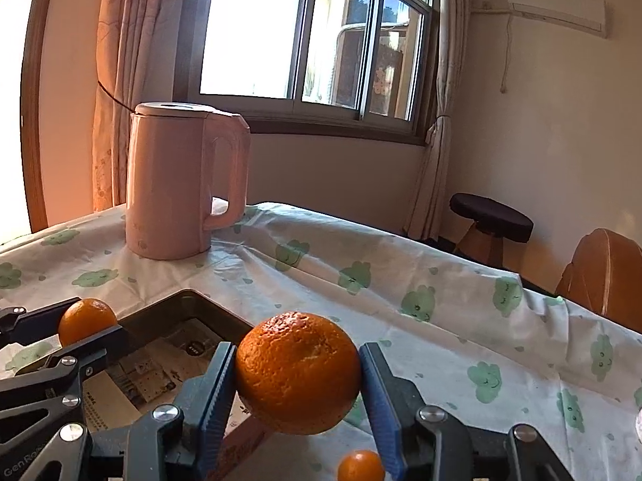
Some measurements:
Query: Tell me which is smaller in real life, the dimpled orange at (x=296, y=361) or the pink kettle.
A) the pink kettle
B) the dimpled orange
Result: B
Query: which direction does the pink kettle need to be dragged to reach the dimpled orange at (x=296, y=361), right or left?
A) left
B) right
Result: B
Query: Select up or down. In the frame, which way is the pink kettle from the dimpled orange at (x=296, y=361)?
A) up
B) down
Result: A
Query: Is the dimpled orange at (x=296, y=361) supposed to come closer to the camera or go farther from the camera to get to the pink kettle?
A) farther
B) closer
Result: A
